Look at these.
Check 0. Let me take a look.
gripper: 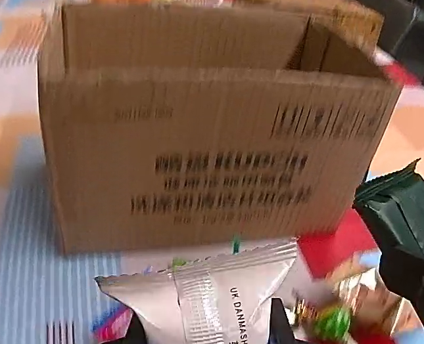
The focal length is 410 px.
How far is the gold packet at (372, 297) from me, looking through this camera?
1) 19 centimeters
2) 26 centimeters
2) 26 centimeters
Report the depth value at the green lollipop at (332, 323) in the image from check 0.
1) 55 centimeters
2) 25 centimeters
2) 25 centimeters
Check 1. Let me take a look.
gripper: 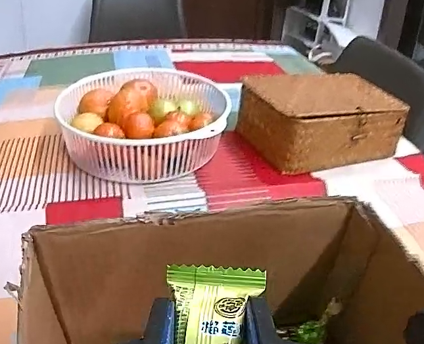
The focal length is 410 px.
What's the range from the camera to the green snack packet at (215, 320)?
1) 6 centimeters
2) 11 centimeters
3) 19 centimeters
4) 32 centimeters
2) 11 centimeters
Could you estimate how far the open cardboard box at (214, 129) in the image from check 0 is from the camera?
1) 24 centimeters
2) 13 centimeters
1) 24 centimeters
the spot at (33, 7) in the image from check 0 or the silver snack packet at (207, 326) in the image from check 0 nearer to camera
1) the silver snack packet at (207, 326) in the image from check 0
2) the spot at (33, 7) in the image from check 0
1) the silver snack packet at (207, 326) in the image from check 0
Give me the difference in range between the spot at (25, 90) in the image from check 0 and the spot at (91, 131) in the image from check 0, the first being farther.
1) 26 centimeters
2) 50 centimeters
1) 26 centimeters
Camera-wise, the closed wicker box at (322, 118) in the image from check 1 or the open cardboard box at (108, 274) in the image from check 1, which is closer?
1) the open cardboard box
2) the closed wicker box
1) the open cardboard box
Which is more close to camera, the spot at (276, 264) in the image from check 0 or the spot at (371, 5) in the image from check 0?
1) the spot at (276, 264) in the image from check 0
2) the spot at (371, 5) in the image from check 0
1) the spot at (276, 264) in the image from check 0
